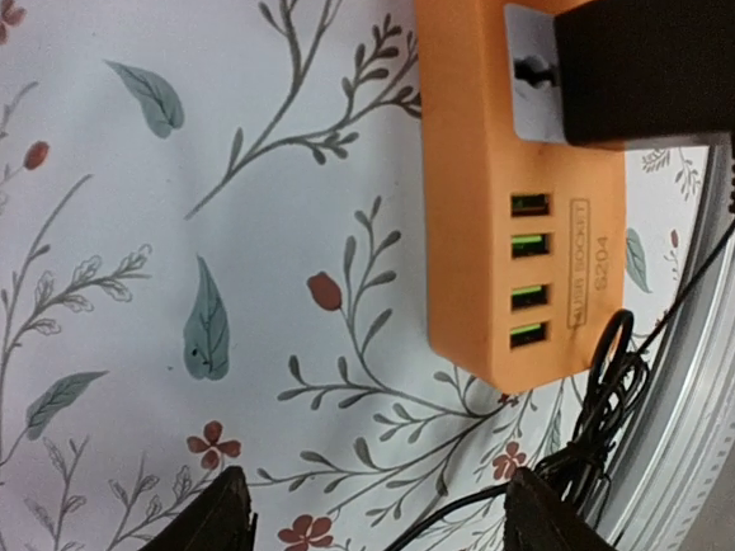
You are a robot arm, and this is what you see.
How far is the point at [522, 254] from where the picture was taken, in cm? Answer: about 9.6 centimeters
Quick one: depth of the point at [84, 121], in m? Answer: about 0.087 meters
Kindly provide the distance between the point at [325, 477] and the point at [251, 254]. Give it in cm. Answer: about 7.1 centimeters
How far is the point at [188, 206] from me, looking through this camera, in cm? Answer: about 9.9 centimeters
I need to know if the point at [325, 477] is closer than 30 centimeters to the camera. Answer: yep
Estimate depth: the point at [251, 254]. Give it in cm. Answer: about 10.6 centimeters
